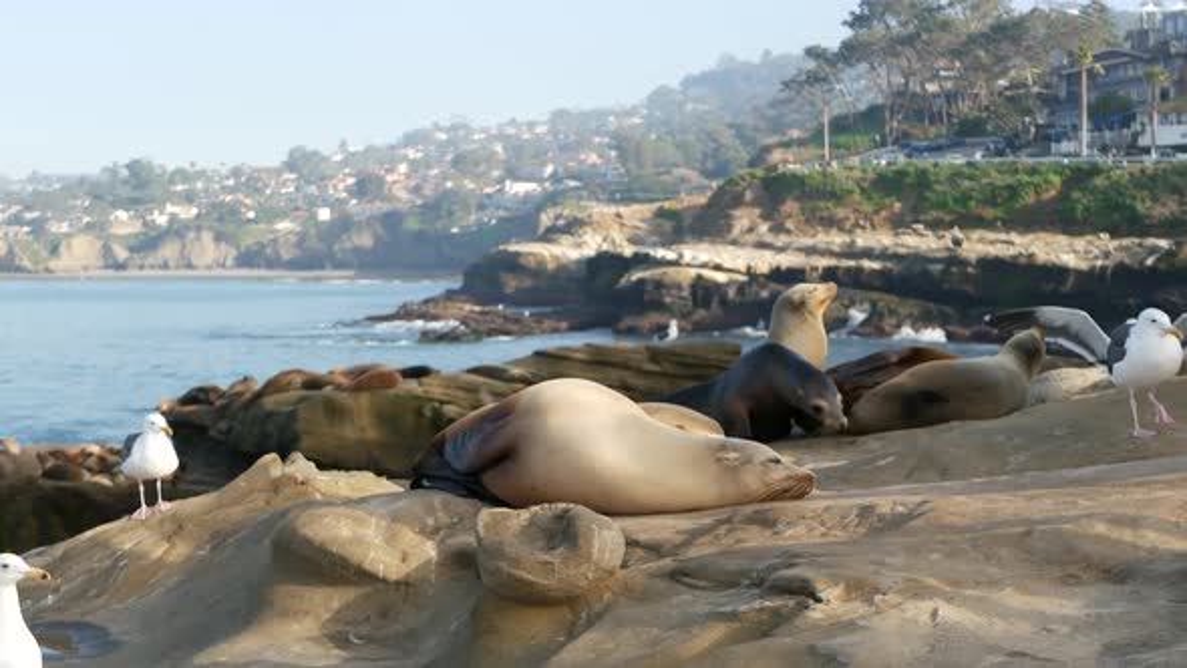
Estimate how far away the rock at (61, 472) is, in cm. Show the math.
Edge pixels: (42, 471), (87, 473)
Physical size: about 33.7 cm
Apparent size = sqrt((87 - 42)^2 + (473 - 471)^2) = 45 px
Focal length: about 1710 px
Depth = focal length * physical size / apparent size = 1710 * 33.7 / 45 = 1280.6 cm
